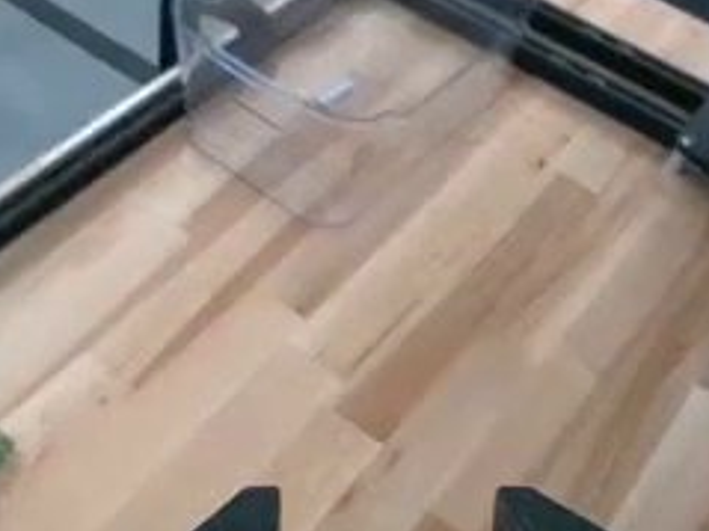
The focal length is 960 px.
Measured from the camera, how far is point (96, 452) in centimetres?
53.4

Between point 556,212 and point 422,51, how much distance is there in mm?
194

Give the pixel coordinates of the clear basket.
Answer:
(321,78)

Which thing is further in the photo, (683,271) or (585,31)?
(585,31)

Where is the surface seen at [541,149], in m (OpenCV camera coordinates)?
(0.144, -0.088, 0.764)

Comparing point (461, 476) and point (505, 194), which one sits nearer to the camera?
point (461, 476)

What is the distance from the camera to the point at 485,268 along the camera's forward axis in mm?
674

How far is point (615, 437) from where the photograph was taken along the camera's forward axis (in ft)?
1.958

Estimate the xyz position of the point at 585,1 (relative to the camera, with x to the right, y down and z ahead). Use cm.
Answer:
(20.5, -23.2, 89.2)

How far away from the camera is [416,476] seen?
1.826 feet

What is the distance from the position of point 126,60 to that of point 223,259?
5.042ft

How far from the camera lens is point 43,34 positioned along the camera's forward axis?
6.839 feet

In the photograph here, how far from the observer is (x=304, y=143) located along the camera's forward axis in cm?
67.2

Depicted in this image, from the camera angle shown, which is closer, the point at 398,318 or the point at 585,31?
the point at 398,318

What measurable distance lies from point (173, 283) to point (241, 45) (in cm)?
23.5

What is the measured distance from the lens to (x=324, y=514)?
1.741 ft

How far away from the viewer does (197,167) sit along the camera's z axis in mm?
694

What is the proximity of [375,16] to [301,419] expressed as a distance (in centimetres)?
41.1
